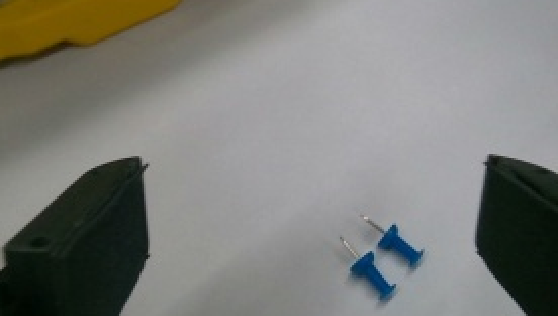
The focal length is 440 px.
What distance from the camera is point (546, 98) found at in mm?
191

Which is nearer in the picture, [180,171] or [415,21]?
[180,171]

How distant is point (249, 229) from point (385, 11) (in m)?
0.142

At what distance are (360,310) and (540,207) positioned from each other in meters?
0.068

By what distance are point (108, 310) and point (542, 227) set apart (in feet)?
0.252

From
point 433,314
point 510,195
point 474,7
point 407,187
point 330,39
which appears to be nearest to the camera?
point 510,195

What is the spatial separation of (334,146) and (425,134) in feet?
0.123

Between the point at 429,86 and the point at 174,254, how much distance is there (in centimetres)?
12.8

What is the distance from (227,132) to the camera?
17.1cm

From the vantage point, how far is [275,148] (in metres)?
0.167

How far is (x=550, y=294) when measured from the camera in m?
0.076

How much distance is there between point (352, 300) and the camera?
13.3 centimetres

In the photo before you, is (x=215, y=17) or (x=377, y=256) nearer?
(x=377, y=256)

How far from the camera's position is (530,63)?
204 millimetres

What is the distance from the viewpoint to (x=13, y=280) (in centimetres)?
6.2

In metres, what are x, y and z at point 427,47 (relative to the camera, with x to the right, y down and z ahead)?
(0.070, -0.052, 0.208)

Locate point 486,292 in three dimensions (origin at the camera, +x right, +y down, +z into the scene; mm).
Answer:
(64, 41, 136)

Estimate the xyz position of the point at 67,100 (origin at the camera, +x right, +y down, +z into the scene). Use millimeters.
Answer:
(-87, -24, 178)

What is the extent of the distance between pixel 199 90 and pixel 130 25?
0.054 metres

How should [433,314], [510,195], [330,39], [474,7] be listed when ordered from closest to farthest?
[510,195], [433,314], [330,39], [474,7]

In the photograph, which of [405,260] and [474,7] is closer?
[405,260]

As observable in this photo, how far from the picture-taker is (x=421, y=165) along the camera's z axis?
16.6 cm

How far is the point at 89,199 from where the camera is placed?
76mm
